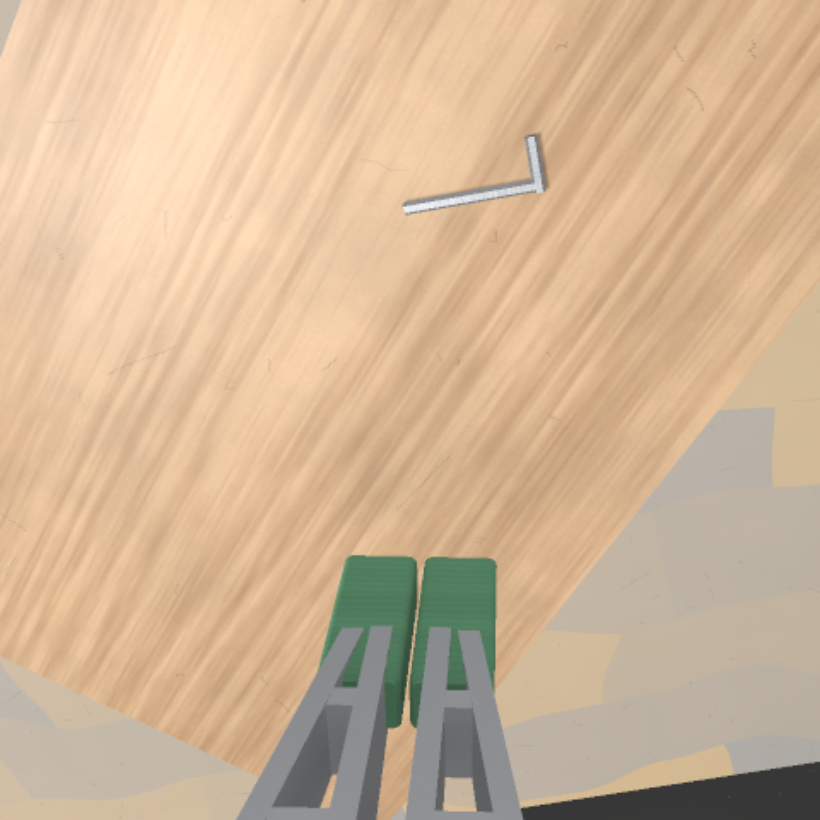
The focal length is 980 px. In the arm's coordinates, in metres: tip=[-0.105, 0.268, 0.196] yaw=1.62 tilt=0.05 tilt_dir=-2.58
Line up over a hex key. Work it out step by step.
Hex key: at (489, 192)
Spot straight below the gripper: (491, 185)
Error right in the picture ≈ 0.000 m
Error up in the picture ≈ -0.001 m
Picture right, in the arm's axes = (cos(yaw), sin(yaw)) = (cos(1.62), sin(1.62)) = (-0.049, 0.999)
Picture up, in the arm's axes = (-sin(yaw), cos(yaw)) = (-0.999, -0.049)
Move = error right × picture right + error up × picture up = 0.000 × (-0.049, 0.999) + (-0.001) × (-0.999, -0.049) = (0.001, 0.000) m
Target = tip + move = (-0.105, 0.268) + (0.001, 0.000) = (-0.104, 0.268) m
Length of the move = √(0.001² + 0.000²) = 0.001 m
Lined up already (within 0.02 m)? 0.001 < 0.02, so yes
